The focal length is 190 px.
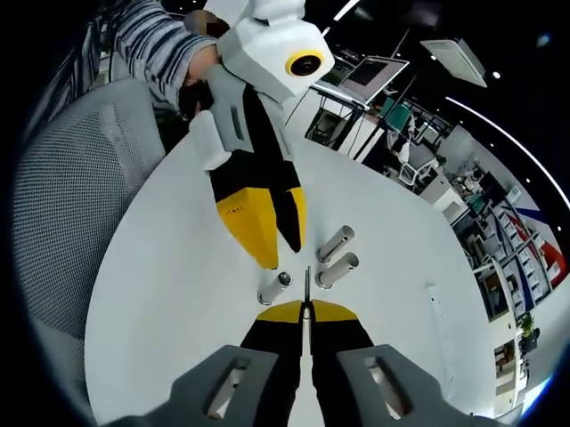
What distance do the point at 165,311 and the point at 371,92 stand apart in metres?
0.75

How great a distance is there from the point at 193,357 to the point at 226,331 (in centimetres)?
4.7

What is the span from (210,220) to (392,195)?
55.9 cm

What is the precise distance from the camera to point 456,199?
2.60m

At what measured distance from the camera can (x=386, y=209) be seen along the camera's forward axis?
48.2cm

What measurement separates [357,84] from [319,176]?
20.36 inches

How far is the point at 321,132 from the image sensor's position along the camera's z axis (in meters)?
2.50

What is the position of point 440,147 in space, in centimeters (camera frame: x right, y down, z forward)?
(416.5, -203.9, 400.1)

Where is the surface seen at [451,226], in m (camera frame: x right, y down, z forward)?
(3.220, 0.185, 2.926)

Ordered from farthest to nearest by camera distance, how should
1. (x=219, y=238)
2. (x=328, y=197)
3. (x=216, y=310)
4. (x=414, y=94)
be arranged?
1. (x=414, y=94)
2. (x=328, y=197)
3. (x=219, y=238)
4. (x=216, y=310)

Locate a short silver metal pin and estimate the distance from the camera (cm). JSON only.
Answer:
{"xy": [275, 289], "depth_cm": 16.3}

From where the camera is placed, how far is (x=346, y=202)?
1.333 ft

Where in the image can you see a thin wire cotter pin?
[307,283]

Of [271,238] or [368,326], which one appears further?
[368,326]

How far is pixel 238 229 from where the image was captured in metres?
0.10

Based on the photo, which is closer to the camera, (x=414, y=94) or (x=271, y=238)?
(x=271, y=238)

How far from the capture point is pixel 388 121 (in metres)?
1.51

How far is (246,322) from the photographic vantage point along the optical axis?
0.17 m

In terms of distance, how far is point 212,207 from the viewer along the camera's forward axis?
24.8 centimetres
